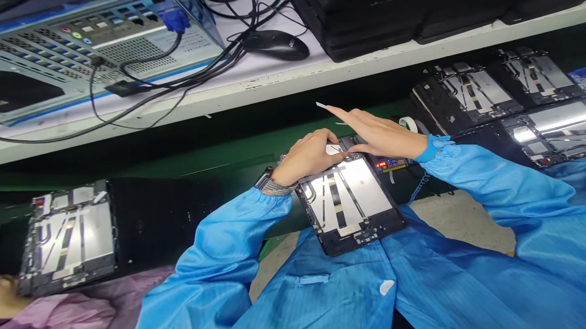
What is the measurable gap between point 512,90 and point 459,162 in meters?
0.414

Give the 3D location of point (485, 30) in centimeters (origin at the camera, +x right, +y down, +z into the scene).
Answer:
(33.0, -31.1, 23.4)

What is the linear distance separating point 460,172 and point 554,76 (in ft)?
1.740

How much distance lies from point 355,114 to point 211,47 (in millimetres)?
314

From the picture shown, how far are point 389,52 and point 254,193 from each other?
0.379 meters

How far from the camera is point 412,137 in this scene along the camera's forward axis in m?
0.259

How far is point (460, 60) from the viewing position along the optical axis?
396 millimetres

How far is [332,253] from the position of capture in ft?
1.088

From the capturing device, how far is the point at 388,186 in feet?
2.082

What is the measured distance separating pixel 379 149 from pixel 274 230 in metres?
0.646

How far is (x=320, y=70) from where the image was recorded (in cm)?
31.6

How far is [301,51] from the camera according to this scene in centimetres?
32.4

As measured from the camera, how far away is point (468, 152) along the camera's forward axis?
23.2 centimetres

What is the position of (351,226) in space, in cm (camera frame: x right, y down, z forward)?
(10.2, 14.2, 33.6)

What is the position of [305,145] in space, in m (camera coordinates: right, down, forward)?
(0.020, -0.041, 0.306)

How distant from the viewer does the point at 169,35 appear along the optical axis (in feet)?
1.100

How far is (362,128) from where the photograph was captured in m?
0.280
